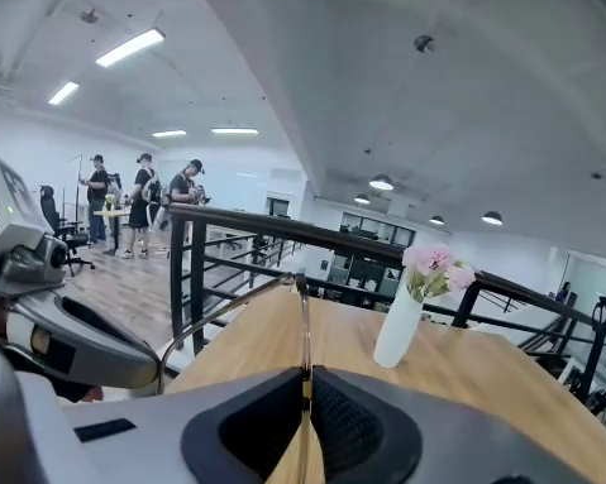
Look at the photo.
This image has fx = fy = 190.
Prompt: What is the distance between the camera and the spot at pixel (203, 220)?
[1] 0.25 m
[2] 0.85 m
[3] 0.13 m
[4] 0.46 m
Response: 2

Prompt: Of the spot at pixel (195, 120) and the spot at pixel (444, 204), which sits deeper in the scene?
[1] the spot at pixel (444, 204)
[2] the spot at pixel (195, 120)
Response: 1

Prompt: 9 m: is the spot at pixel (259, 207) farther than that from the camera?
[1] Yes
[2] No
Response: 2

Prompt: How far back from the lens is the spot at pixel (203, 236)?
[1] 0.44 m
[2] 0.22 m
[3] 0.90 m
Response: 3

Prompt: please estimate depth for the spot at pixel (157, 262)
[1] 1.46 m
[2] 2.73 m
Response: 2

